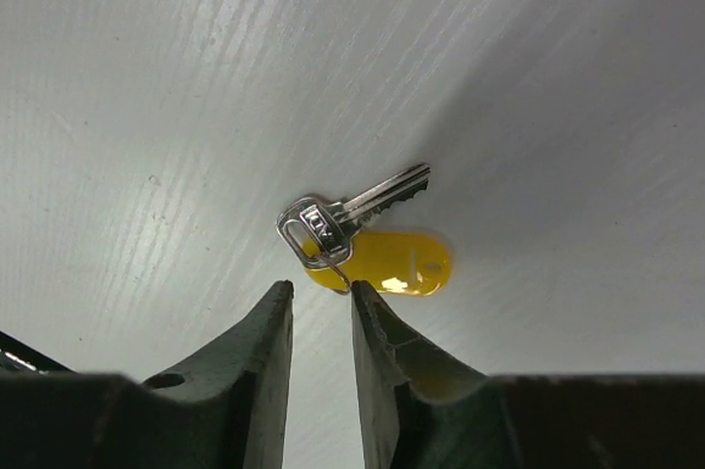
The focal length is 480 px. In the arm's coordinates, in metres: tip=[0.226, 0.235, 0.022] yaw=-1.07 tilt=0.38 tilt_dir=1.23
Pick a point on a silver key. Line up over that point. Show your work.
Silver key: pixel (332, 224)
Spot straight below the gripper: (330, 267)
Gap right in the image ≈ 0.000 m
Gap up in the image ≈ 0.016 m
Image right, in the arm's axes = (cos(yaw), sin(yaw)) = (cos(-1.07), sin(-1.07)) = (0.480, -0.877)
Image up, in the arm's axes = (-sin(yaw), cos(yaw)) = (0.877, 0.480)
Move = gap right × image right + gap up × image up = 0.000 × (0.480, -0.877) + 0.016 × (0.877, 0.480) = (0.014, 0.008) m
New position = tip + move = (0.226, 0.235) + (0.014, 0.008) = (0.240, 0.243) m
Distance to move = √(0.014² + 0.008²) = 0.016 m
Lined up before the move (within 0.02 m)? 0.016 < 0.02, so yes
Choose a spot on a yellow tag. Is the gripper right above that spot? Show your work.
Yellow tag: pixel (403, 263)
Spot straight below the gripper: (330, 267)
Gap right in the image ≈ 0.023 m
Gap up in the image ≈ 0.005 m
Image right, in the arm's axes = (cos(yaw), sin(yaw)) = (cos(-1.07), sin(-1.07)) = (0.480, -0.877)
Image up, in the arm's axes = (-sin(yaw), cos(yaw)) = (0.877, 0.480)
Move = gap right × image right + gap up × image up = 0.023 × (0.480, -0.877) + 0.005 × (0.877, 0.480) = (0.015, -0.018) m
New position = tip + move = (0.226, 0.235) + (0.015, -0.018) = (0.241, 0.217) m
Distance to move = √(0.015² + (-0.018)²) = 0.023 m
Lined up (within 0.02 m)? 0.023 ≥ 0.02, so no
